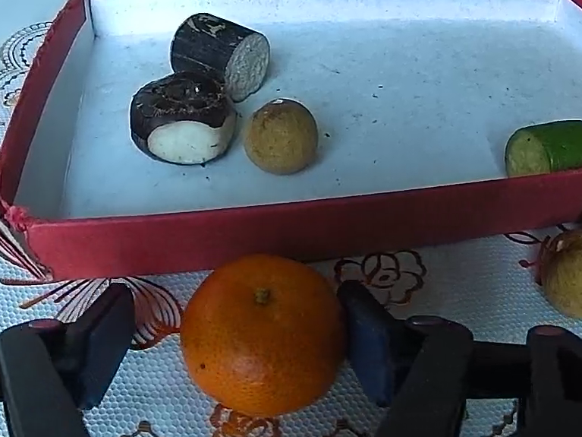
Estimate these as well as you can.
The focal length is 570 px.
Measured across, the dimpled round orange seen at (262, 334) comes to 1.6 inches.
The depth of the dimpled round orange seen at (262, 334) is 4.9 inches.
